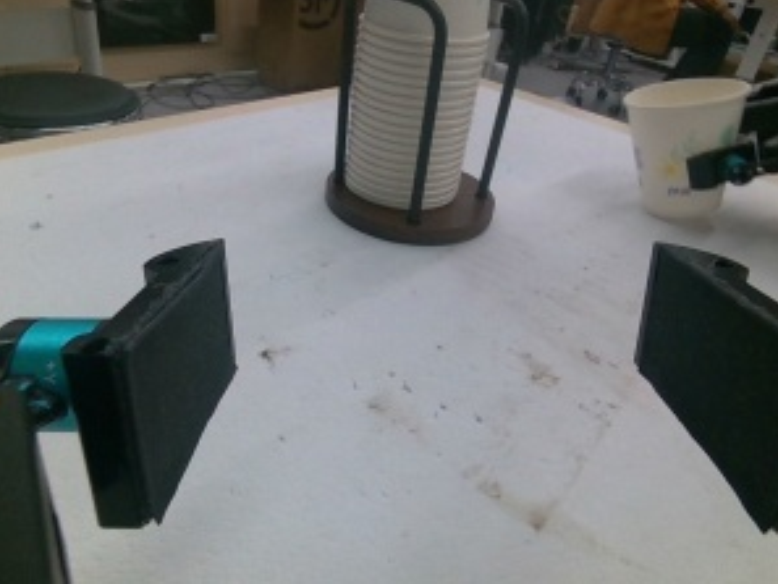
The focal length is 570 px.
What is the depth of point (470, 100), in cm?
31.6
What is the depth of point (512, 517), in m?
0.18
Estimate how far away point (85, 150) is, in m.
0.38
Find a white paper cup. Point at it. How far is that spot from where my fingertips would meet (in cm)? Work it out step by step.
Where the fingertips would meet: pixel (433, 307), depth ≈ 11.4 cm
White paper cup: pixel (685, 111), depth ≈ 36.5 cm
Ahead = object depth - fingertip depth = 36.5 - 11.4 = 25.1 cm
Right of the fingertips ≈ 18.4 cm
Down from the fingertips ≈ -11.0 cm
Distance = √(ahead² + right² + down²) = √(25.1² + 18.4² + (-11.0)²) = 33.0 cm
